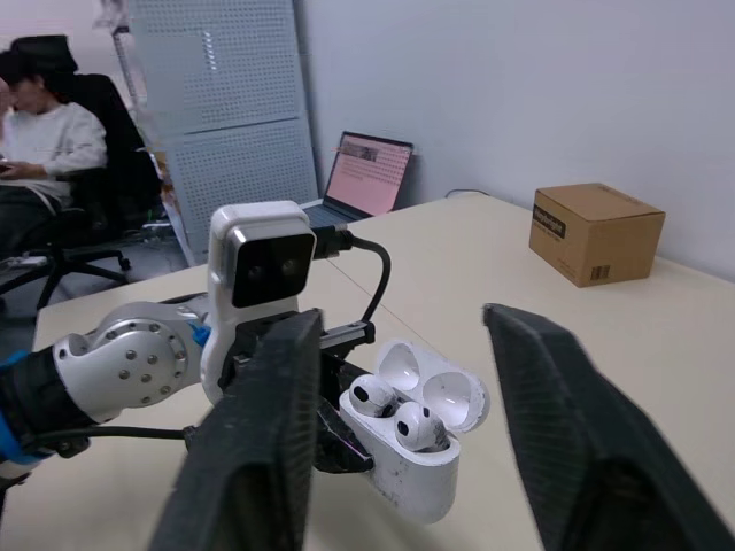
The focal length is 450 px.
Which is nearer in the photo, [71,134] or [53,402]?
[53,402]

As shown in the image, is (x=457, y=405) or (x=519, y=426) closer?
(x=519, y=426)

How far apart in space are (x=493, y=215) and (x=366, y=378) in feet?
2.270

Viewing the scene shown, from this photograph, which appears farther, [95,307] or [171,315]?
[95,307]

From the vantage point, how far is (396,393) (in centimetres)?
17.6

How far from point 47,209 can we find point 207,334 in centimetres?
169.4

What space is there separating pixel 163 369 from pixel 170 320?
2.9 cm

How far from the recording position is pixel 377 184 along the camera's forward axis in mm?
1134

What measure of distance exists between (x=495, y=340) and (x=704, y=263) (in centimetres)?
66.2

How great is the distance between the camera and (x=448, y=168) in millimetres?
997

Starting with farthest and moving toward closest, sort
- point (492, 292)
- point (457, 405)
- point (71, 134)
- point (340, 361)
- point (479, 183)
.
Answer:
point (71, 134) → point (479, 183) → point (492, 292) → point (340, 361) → point (457, 405)

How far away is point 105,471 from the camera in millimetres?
352

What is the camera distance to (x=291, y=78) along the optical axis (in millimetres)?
1368

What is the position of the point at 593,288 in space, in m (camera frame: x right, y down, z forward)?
(0.288, 0.013, 0.572)

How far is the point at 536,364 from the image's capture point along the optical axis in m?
0.076

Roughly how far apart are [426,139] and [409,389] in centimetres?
93.4

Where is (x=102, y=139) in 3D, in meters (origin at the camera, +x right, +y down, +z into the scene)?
(-1.009, -0.527, 1.675)

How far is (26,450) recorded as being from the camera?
0.244 m

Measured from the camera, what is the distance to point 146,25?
1145 millimetres

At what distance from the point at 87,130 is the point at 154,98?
2.106ft

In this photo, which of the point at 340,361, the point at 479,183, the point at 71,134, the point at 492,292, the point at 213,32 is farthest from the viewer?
the point at 71,134

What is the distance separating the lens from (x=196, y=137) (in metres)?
1.289

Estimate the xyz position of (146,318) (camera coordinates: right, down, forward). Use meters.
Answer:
(-0.131, 0.024, 0.262)
